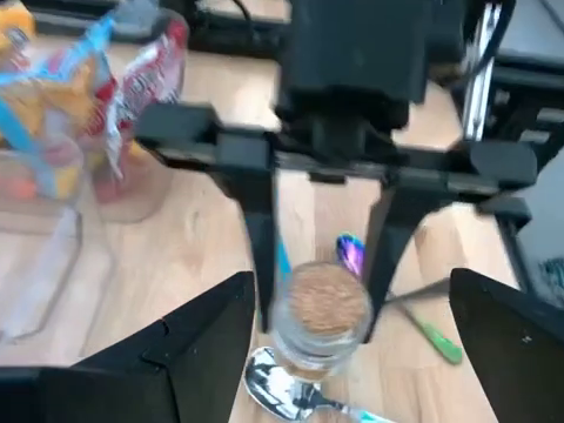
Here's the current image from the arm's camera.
Operator: Is the cork-topped jar more than 2 cm in width?
Robot: yes
Operator: The cork-topped jar and the snack bin seen at <25, 256>: which is further from the camera?
Robot: the snack bin
